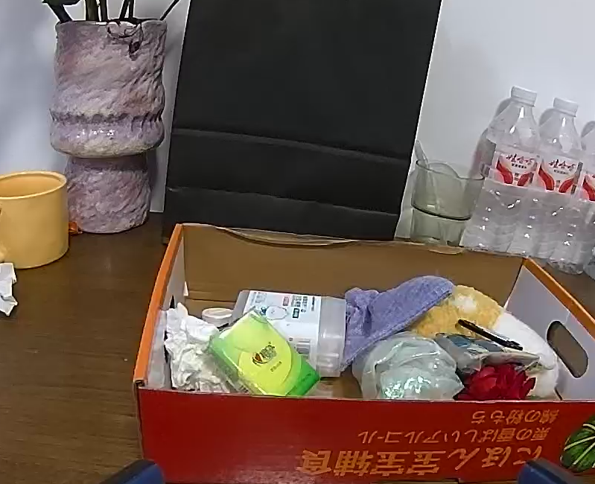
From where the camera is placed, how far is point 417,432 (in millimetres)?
289

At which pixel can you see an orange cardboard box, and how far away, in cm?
(390, 444), 29.3 cm

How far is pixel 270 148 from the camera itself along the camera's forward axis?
0.586m

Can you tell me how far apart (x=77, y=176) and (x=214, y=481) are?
425 mm

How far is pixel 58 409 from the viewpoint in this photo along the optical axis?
34.1 cm

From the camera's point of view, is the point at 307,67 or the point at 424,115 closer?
the point at 307,67

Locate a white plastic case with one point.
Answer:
(293, 317)

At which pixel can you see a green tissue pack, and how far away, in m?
(263, 362), 0.344 m

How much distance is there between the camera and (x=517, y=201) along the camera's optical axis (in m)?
0.676

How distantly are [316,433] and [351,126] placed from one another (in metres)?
0.373

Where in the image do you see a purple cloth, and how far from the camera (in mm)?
[394, 306], 417 mm

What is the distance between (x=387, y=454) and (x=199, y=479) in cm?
10.9

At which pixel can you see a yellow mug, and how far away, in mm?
(21, 220), 503 mm

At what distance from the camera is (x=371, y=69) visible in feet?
1.826

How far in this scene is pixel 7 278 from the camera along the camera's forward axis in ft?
1.543

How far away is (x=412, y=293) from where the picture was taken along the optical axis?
16.00 inches

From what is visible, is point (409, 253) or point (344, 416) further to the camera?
point (409, 253)

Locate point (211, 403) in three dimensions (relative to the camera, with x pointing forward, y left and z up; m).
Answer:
(0.268, 0.044, -0.080)

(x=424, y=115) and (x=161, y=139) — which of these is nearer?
(x=161, y=139)

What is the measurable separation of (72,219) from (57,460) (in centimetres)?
37.6

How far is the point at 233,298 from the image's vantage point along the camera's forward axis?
1.639 feet

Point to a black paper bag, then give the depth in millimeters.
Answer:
(301, 97), 570 millimeters

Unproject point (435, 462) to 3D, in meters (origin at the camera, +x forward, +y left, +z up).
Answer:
(0.303, -0.081, -0.129)
